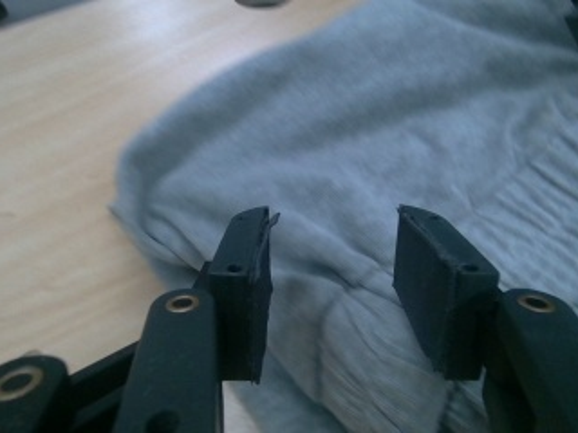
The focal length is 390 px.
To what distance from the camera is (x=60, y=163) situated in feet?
0.682

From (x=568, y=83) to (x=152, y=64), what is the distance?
0.241 m

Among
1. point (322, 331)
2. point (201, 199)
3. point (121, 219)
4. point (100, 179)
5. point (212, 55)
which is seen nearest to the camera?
point (322, 331)

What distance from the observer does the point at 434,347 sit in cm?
7.9

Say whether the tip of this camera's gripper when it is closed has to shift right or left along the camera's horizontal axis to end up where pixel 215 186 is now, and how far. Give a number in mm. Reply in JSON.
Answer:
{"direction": "left", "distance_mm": 38}

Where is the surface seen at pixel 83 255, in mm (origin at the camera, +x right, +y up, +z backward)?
(-91, -17, -174)

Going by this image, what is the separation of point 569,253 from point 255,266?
11.2cm

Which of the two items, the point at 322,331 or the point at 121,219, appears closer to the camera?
the point at 322,331

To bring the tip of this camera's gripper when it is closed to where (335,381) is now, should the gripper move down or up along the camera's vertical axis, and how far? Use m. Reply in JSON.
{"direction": "down", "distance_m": 0.038}

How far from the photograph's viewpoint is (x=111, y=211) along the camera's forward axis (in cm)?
18.8

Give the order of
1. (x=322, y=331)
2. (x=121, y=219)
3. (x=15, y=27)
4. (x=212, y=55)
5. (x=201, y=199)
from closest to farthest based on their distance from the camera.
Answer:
(x=322, y=331) < (x=201, y=199) < (x=121, y=219) < (x=212, y=55) < (x=15, y=27)

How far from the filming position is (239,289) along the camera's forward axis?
0.237 feet

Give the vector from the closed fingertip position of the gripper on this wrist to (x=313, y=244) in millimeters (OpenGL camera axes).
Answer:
(-3, -2, -12)

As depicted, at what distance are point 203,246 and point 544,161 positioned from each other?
144 mm

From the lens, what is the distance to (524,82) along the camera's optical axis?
17.8cm

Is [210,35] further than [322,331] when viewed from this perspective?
Yes

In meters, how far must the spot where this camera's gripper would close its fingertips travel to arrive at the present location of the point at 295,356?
0.036

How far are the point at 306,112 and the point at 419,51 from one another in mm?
59

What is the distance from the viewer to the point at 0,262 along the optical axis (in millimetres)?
172

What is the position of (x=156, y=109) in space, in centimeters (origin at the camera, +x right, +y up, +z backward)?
(-7.9, 6.4, -23.4)

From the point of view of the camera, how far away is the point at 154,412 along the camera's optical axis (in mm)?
47

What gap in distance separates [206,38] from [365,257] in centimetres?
22.8

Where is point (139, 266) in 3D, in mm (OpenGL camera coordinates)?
(-65, -21, -170)

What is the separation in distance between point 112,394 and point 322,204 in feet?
0.305

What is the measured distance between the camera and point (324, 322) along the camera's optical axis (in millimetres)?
116

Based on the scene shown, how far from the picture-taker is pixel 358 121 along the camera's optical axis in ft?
0.542

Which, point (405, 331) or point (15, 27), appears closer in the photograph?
point (405, 331)
